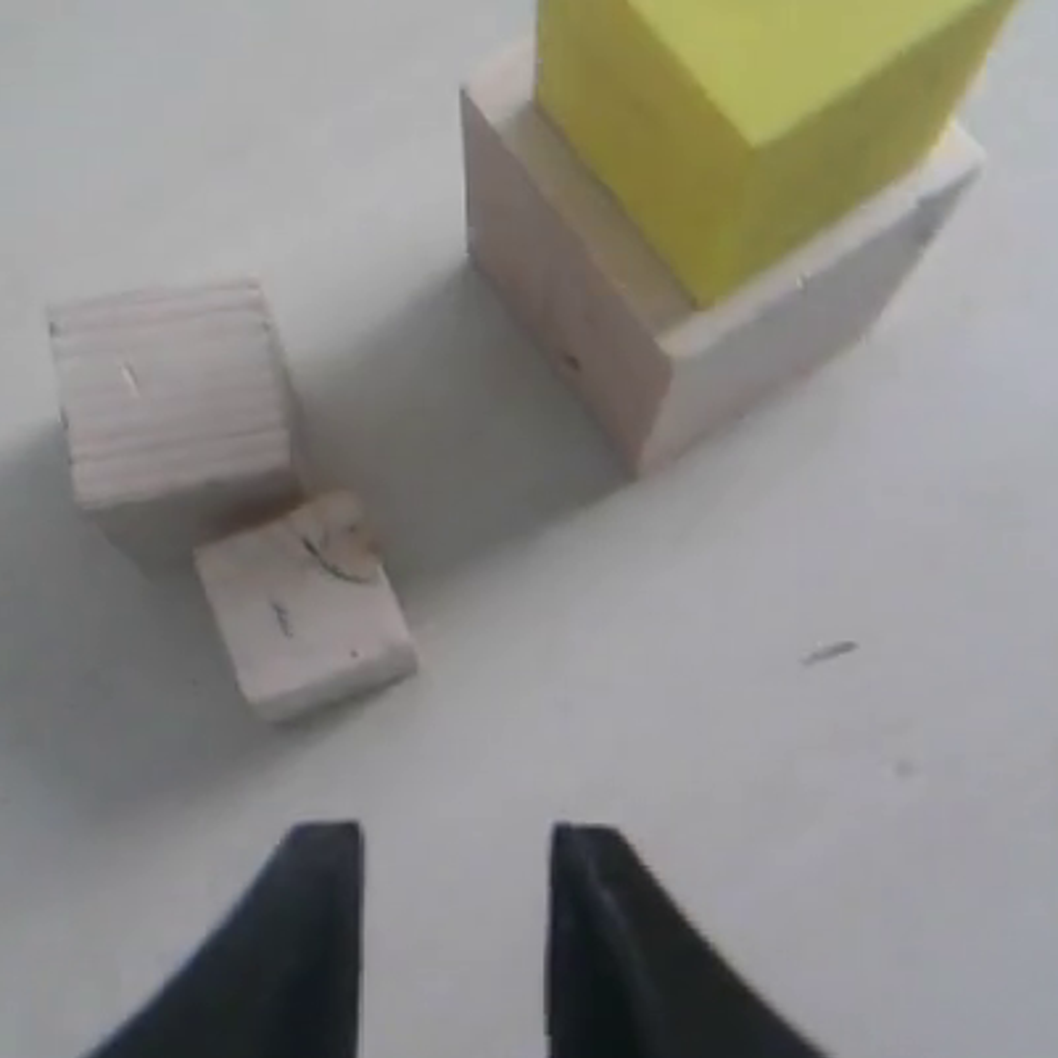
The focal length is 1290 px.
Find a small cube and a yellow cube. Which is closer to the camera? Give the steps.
Small cube: at (296, 587), depth ≈ 29.8 cm
Yellow cube: at (737, 120), depth ≈ 20.9 cm
Comparison: 20.9 < 29.8
Closer: yellow cube
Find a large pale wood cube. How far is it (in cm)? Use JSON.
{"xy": [660, 368], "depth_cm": 27.3}
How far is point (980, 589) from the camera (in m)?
0.331
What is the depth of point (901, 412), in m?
0.343
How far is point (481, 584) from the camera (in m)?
0.336
